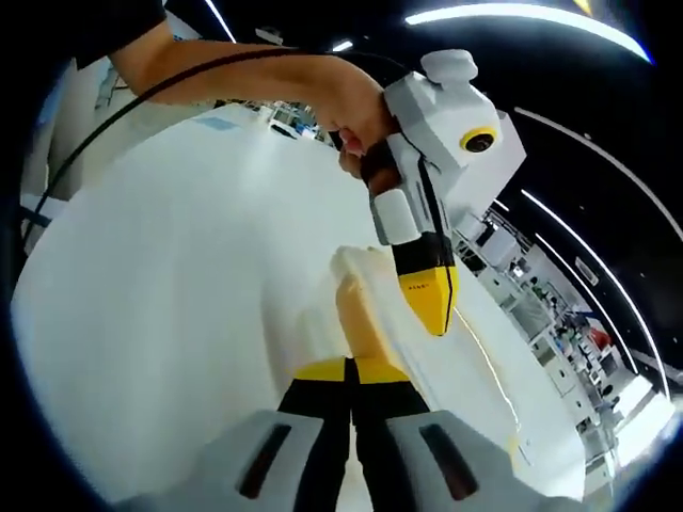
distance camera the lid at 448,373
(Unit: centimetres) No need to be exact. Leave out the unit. 26
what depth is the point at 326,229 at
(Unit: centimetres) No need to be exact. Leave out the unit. 39
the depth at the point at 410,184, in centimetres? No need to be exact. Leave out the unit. 13
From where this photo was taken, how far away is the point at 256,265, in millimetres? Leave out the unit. 224
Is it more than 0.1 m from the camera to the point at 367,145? Yep
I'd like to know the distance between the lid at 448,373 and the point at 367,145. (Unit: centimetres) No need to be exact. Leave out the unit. 29
